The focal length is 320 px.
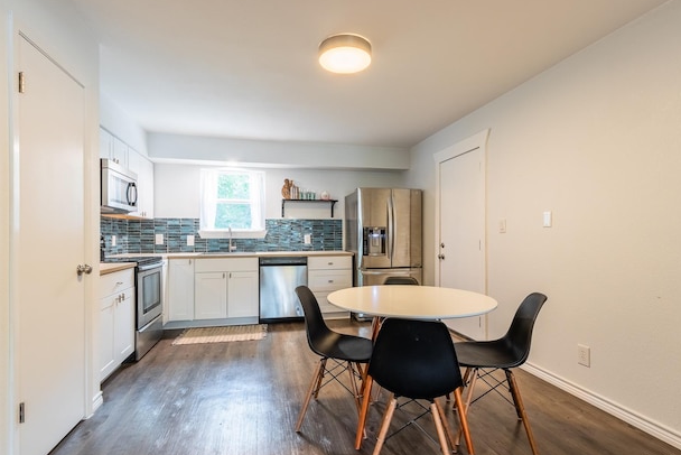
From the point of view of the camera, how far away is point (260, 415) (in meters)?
1.98

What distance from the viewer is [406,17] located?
1.83m

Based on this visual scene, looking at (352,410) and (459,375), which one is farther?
(352,410)

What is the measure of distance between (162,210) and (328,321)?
2.67 metres

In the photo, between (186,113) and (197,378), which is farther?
(186,113)

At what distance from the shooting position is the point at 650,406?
1.82m

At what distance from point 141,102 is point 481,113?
3.25 meters

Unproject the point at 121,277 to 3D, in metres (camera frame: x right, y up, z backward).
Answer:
(-1.78, -0.41, -2.56)

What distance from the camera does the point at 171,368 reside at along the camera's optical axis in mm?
2681

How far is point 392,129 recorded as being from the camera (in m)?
3.85

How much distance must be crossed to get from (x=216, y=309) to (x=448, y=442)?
3.01 metres

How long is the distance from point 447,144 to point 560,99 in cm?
143

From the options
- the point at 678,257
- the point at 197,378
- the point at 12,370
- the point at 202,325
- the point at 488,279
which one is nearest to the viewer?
the point at 12,370

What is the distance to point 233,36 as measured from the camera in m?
2.00

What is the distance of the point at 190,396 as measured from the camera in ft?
7.26

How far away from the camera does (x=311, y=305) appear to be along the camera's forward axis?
209 centimetres

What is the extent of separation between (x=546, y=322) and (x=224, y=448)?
7.78 feet

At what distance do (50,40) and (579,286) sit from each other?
136 inches

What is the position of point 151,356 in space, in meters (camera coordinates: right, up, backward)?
(-1.76, -1.21, -2.94)

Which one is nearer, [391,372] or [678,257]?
[391,372]

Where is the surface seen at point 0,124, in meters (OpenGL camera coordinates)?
(-1.38, 0.41, -1.28)

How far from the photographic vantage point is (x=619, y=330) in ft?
6.51

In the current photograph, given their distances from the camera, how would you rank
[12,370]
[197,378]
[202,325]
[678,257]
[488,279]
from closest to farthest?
[12,370] < [678,257] < [197,378] < [488,279] < [202,325]
